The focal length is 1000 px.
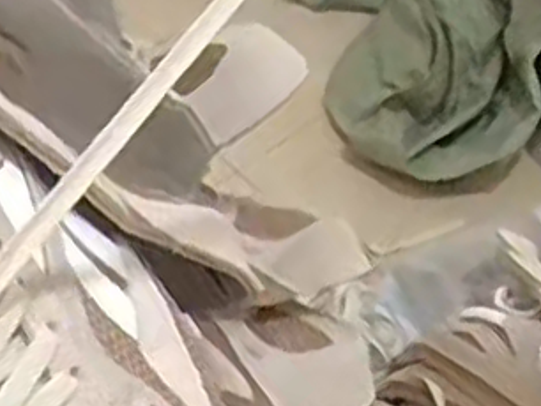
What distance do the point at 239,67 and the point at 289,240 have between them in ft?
0.33

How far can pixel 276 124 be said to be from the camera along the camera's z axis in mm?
1157

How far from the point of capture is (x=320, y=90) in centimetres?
114.4

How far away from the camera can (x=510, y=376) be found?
644mm

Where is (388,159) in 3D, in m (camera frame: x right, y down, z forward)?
(0.121, -0.044, 1.025)

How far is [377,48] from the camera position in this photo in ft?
3.74

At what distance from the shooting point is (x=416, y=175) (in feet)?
3.29

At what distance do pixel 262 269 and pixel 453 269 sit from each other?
1.287 ft

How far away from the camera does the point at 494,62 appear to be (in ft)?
3.53

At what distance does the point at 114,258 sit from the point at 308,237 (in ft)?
0.73

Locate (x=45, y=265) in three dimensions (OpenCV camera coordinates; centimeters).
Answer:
(-7.1, 2.0, 32.3)

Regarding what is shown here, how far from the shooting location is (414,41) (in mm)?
1105

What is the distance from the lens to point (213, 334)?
52.7 centimetres

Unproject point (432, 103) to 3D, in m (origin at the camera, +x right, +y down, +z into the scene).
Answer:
(0.175, -0.108, 1.081)

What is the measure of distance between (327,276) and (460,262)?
1.108 feet

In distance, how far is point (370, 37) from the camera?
1167mm

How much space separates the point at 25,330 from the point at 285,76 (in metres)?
0.28

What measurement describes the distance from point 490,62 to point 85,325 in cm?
83.2
